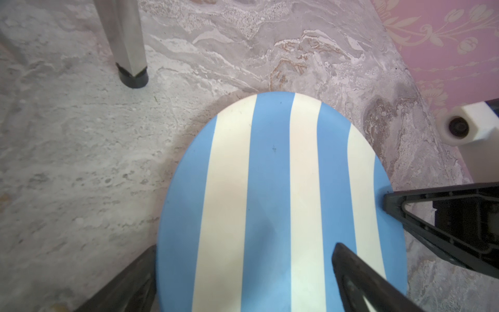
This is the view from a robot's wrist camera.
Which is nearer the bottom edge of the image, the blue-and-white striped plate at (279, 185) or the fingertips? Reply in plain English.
The fingertips are closer to the bottom edge than the blue-and-white striped plate at (279, 185).
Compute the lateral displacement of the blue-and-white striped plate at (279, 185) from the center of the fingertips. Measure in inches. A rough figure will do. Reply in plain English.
1 inch to the right to line up with the blue-and-white striped plate.
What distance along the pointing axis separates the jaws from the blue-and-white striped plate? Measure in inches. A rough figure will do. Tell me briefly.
2 inches or so.
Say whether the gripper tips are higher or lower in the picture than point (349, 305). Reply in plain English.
The gripper tips are higher in the picture.
